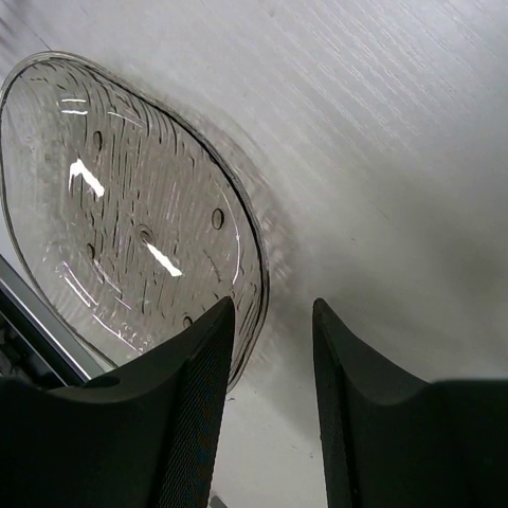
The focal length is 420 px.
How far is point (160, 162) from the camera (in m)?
0.165
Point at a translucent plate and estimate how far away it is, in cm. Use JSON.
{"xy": [133, 227], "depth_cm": 18.8}
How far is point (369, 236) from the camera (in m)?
0.137
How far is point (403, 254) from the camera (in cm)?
13.4
